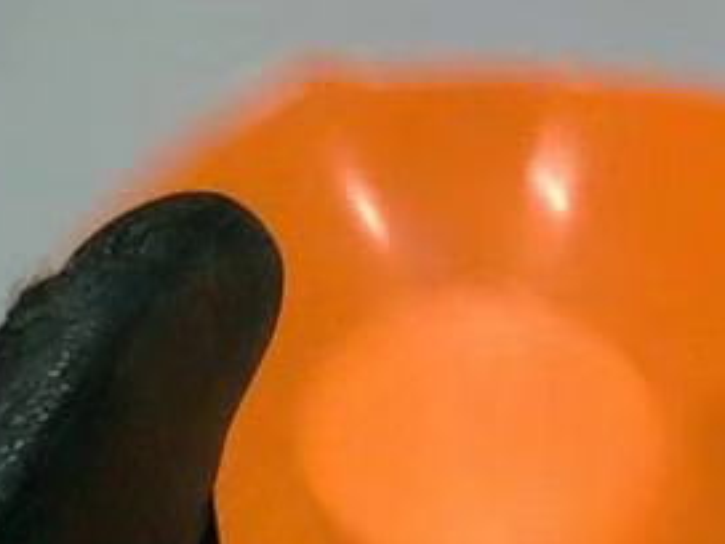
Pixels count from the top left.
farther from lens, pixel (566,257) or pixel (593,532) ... pixel (566,257)
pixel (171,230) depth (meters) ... 0.088
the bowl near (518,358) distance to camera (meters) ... 0.301
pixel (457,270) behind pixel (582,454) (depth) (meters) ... 0.043
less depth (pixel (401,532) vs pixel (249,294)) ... pixel (249,294)
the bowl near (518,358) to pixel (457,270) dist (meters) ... 0.034
